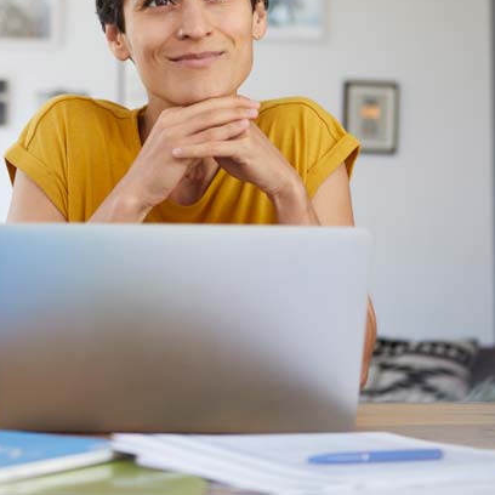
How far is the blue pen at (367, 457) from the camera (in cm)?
80.1
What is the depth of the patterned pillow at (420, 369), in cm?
344.7
